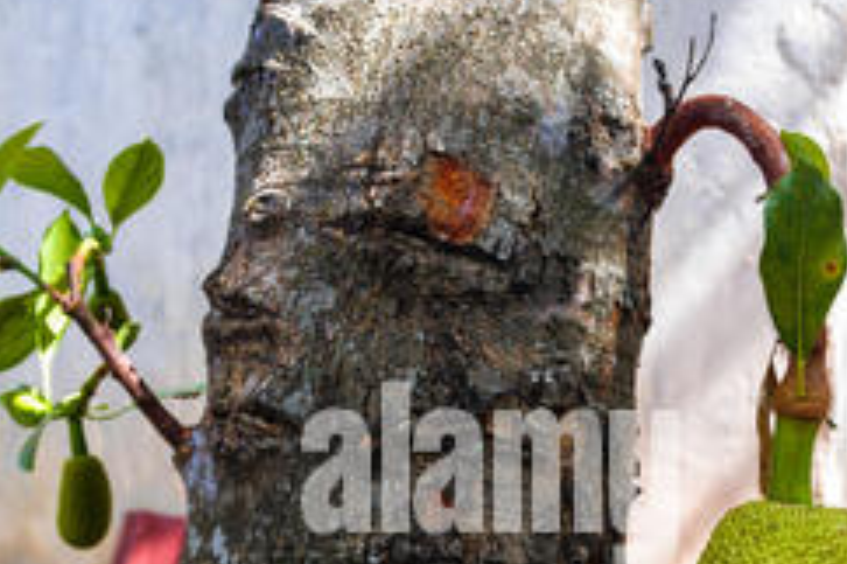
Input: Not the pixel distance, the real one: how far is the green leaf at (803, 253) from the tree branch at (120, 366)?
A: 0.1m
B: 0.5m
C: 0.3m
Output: B: 0.5m
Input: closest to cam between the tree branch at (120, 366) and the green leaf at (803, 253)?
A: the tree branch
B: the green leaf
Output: B: the green leaf
